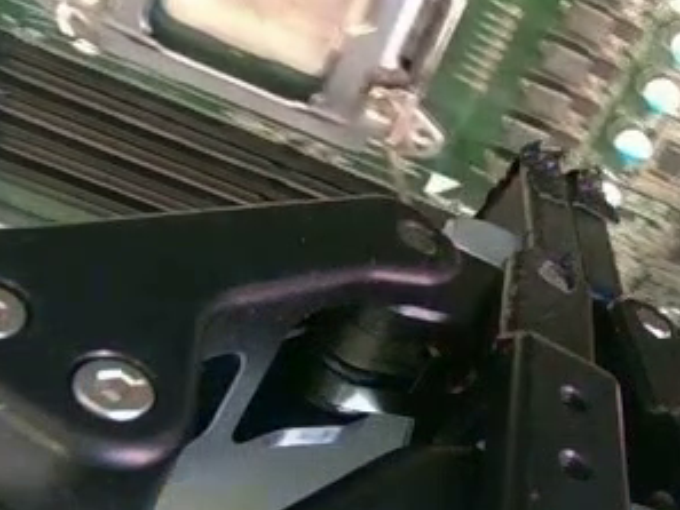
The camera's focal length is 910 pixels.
<question>From the camera, how far is the spot at pixel <584, 394>?</question>
<answer>0.091 metres.</answer>
<question>Could you estimate how much farther the spot at pixel <179, 131> is from the camera than the spot at pixel <287, 426>?</question>
<answer>0.126 metres.</answer>
<question>Which is the far one, the spot at pixel <527, 280> or the spot at pixel <497, 156>?</question>
<answer>The spot at pixel <497, 156>.</answer>
<question>Distance between the spot at pixel <230, 209> and the spot at pixel <584, 394> please</question>
<answer>0.042 metres.</answer>
